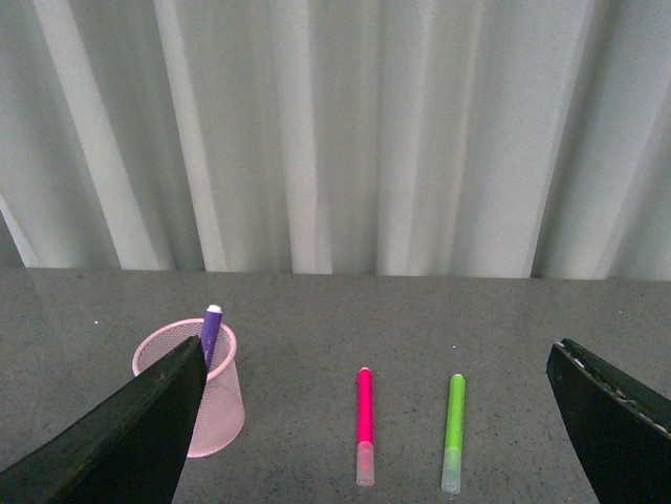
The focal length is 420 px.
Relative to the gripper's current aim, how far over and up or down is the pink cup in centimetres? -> Left by 11.2 cm, then down by 24.3 cm
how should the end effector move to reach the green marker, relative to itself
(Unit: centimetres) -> Right by 9.0 cm, then down by 27.5 cm, then forward by 13.5 cm
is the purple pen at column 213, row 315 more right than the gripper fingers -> No
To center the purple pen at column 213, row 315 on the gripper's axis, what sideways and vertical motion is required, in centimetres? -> Left by 9.2 cm, then down by 10.8 cm
